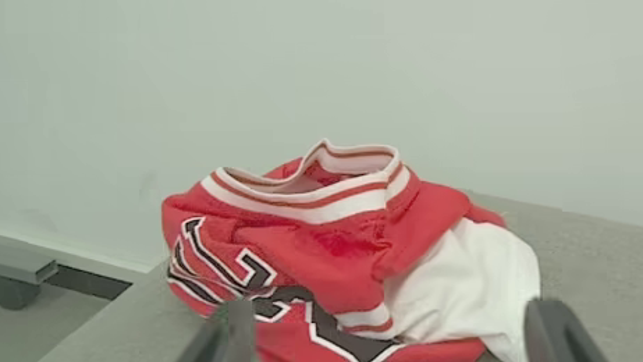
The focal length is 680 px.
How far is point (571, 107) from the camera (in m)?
0.641
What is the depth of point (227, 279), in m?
0.326
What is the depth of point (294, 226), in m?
0.335
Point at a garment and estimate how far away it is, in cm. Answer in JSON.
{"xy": [387, 272], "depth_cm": 29.1}
